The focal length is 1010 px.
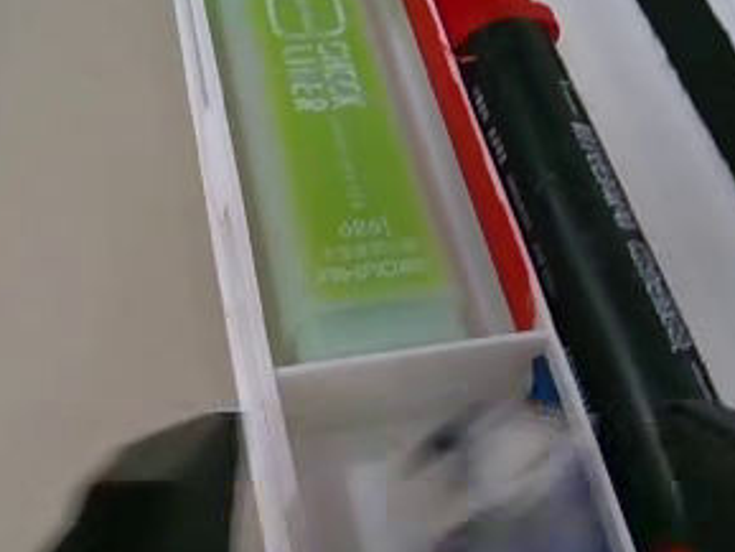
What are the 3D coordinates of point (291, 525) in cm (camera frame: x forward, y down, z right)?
(12.3, 3.1, -1.0)

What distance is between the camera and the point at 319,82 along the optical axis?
0.161 m

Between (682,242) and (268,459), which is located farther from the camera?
(682,242)

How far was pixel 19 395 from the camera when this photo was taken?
14.2cm

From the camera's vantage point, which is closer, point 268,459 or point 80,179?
point 268,459

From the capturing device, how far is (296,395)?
0.132 metres

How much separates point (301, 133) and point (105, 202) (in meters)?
0.034

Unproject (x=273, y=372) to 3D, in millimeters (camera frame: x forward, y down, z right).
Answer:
(130, 13, -12)

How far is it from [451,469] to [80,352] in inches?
2.24

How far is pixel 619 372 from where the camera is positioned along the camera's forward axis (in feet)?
0.443

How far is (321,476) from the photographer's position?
0.137 meters

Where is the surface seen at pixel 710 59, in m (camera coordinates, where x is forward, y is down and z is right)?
(0.178, -0.038, 0.060)

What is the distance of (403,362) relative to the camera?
13.3 cm

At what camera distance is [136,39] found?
7.19 inches

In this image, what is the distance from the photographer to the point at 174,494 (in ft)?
0.263

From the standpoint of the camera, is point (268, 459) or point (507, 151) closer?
point (268, 459)

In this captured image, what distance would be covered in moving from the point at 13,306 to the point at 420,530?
0.069 metres

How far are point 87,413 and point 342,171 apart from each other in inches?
2.02

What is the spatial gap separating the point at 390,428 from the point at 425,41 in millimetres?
71

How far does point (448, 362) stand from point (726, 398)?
4.4 centimetres

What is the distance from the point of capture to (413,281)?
0.467 ft
